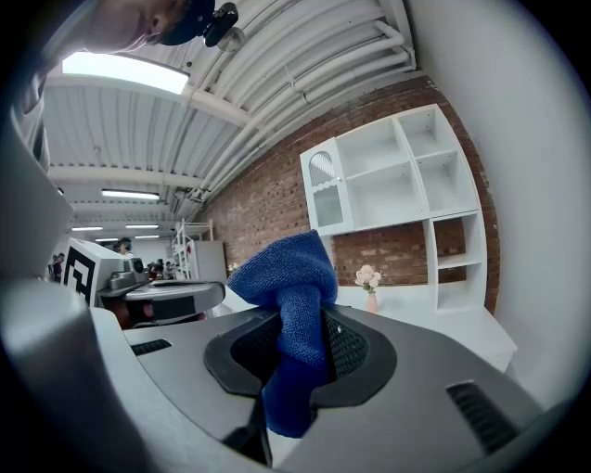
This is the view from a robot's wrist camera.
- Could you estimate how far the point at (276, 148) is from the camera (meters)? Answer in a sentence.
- The point at (276, 148) sits 1.603 m from the camera.
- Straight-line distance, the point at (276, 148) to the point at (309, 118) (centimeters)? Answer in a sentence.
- The point at (276, 148) and the point at (309, 118) are 55.1 cm apart.
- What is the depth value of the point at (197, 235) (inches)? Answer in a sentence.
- The depth of the point at (197, 235) is 134.7 in.
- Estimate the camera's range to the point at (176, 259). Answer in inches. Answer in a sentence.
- The point at (176, 259) sits 138.3 in from the camera.
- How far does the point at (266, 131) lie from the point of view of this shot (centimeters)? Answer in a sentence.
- The point at (266, 131) is at a depth of 133.1 cm.
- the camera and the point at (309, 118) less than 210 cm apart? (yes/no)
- yes
